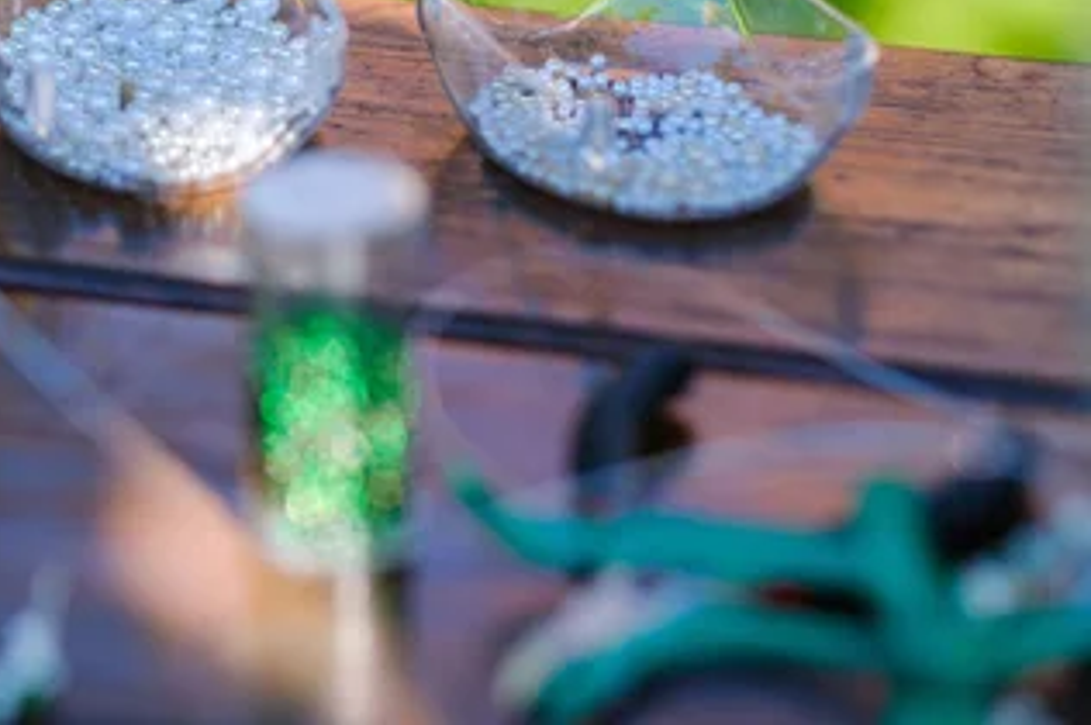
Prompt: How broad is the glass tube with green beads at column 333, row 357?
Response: Approx. 2.0 centimeters.

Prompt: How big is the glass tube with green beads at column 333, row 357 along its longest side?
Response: Approx. 5.3 centimeters.

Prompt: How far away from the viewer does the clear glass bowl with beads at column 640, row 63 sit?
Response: Approx. 67.1 centimeters.

